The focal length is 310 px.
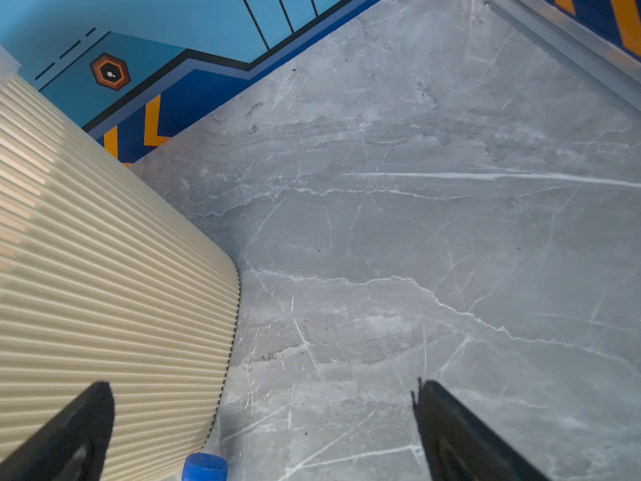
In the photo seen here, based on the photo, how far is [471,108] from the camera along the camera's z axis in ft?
0.980

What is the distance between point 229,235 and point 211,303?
9.6cm

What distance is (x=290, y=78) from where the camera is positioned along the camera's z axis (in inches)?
15.35

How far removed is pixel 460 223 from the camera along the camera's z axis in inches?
10.49

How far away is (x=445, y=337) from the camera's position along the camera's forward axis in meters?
0.242

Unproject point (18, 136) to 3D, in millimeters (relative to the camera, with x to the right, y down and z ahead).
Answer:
(-130, -42, 109)

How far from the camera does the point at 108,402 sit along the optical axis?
0.278ft

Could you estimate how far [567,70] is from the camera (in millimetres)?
286

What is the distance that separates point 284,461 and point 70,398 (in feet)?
0.531

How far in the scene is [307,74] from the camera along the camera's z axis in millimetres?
382

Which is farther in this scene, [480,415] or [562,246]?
[562,246]

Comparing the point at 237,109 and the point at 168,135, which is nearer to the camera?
the point at 237,109

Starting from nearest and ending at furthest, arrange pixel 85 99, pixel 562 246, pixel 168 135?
pixel 562 246 → pixel 85 99 → pixel 168 135

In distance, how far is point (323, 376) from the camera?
0.254m

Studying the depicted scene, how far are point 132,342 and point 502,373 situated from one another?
23.1 cm

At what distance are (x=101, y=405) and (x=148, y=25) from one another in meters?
0.396

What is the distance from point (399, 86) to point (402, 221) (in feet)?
0.473

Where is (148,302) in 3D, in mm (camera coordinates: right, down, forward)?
(-109, 37, 182)

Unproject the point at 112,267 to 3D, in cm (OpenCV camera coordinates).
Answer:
(-11.5, 1.4, 15.4)

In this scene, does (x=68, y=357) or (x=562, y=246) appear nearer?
(x=68, y=357)

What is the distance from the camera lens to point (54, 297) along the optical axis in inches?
4.88

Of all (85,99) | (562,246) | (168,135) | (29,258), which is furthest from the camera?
(168,135)

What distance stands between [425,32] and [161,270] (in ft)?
1.152
